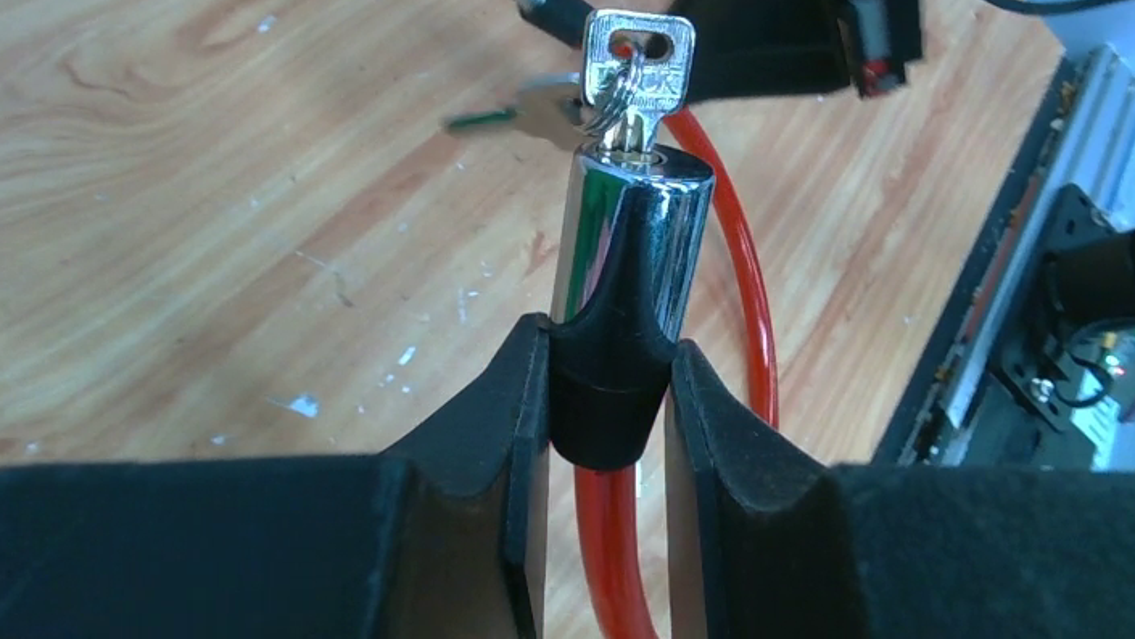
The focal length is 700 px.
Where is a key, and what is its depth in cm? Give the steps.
Pixel: (633, 87)
Edge pixels: (627, 151), (642, 13)
Apparent size = √((642 - 627)² + (151 - 13)²) = 139 px
Real size ≈ 2.2 cm
Distance = focal length · real size / apparent size = 700 · 2.2 / 139 = 11.1 cm
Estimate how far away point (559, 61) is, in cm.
35.3
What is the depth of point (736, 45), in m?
0.238
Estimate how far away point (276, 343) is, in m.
0.257
